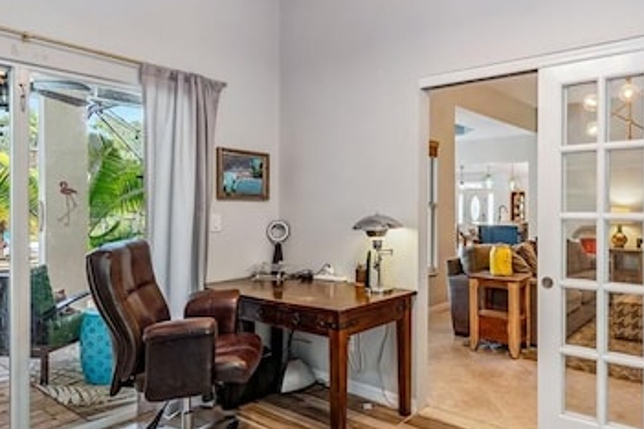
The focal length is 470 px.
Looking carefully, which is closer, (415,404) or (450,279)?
(415,404)

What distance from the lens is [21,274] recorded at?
2757 mm

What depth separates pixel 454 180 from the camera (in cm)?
618

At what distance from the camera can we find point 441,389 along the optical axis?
3335 mm

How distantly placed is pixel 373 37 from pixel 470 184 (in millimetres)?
7023

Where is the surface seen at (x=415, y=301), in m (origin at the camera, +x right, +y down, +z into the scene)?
(0.63, 0.57, 2.99)

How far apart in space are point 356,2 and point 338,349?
2356 millimetres

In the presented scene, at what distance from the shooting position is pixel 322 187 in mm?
3556

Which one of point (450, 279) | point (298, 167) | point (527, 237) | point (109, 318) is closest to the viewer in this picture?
point (109, 318)

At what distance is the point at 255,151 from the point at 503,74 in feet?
6.40

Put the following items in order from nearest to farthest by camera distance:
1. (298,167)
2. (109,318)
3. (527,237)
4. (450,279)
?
(109,318)
(298,167)
(450,279)
(527,237)

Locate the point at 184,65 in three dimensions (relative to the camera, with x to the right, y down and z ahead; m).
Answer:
(-0.89, -1.01, 3.34)

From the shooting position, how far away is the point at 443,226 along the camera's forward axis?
608 centimetres

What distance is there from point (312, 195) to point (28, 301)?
5.97ft

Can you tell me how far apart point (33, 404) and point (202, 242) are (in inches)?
49.1

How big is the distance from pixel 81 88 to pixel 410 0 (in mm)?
2080

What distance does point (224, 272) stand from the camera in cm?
357

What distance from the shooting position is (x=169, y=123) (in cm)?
318

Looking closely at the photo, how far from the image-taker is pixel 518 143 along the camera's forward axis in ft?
28.7

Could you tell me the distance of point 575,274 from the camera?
2.30 metres

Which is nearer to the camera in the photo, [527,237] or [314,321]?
[314,321]

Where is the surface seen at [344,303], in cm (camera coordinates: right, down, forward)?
(15, 50, 264)

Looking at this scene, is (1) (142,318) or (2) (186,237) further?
(2) (186,237)
